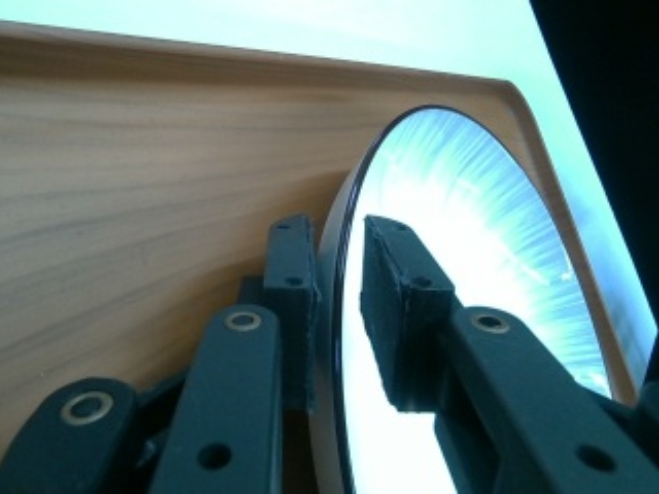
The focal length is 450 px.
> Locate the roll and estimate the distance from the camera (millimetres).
I don't see the roll anywhere in the frame.
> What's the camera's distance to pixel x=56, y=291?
Approximately 78 mm.
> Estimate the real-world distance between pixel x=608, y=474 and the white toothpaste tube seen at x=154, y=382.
I'd need a view that shows the white toothpaste tube, and this one doesn't.
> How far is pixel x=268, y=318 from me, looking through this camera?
Approximately 72 mm.
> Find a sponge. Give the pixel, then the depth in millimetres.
This image doesn't seem to have a sponge in it.
